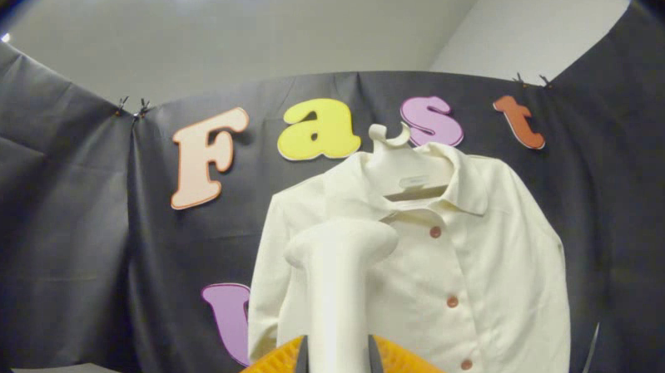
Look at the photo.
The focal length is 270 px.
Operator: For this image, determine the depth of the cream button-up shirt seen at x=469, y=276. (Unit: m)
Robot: 0.283 m.
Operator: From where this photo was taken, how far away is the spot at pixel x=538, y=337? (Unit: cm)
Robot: 22.8 cm.
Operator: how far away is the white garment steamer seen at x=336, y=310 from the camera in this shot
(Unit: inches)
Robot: 4.9 in.
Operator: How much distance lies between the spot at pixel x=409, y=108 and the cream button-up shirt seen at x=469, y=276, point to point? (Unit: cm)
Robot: 69.5 cm.
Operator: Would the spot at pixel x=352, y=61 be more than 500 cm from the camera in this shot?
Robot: No.
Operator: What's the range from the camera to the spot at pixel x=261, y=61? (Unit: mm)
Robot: 2008 mm.
